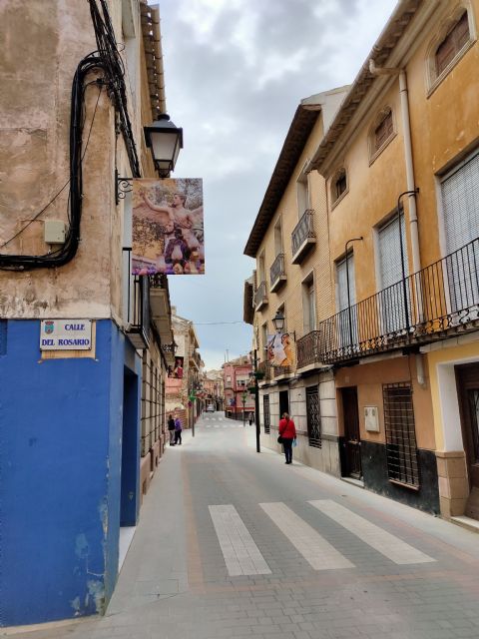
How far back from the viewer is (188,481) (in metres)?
12.4

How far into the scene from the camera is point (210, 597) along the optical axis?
494 cm

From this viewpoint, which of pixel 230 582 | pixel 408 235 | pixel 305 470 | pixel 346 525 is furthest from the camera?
pixel 305 470

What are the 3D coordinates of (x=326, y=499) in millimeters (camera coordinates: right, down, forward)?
(1788, 3687, 9781)

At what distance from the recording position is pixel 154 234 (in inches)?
226

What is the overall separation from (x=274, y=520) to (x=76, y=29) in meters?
7.54

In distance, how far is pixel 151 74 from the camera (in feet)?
39.0

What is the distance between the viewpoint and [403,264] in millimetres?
8891

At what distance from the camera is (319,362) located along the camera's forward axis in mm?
13586

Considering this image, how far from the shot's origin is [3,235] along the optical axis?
15.9 ft

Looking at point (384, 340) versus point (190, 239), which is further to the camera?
point (384, 340)

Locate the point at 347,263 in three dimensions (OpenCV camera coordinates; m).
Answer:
(2.77, -1.44, 12.20)

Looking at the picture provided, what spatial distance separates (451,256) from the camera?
7.59 m

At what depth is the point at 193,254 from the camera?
226 inches

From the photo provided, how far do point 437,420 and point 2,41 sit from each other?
319 inches

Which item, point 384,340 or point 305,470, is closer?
point 384,340

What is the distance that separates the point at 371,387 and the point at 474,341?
400 centimetres

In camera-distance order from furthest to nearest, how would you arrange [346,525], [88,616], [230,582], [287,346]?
[287,346], [346,525], [230,582], [88,616]

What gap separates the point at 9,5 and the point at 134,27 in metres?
4.38

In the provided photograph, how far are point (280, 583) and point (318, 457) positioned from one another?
376 inches

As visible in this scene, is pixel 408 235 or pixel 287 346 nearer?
pixel 408 235

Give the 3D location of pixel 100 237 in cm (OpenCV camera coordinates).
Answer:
(-145, -86, 498)

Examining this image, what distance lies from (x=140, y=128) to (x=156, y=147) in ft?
13.1
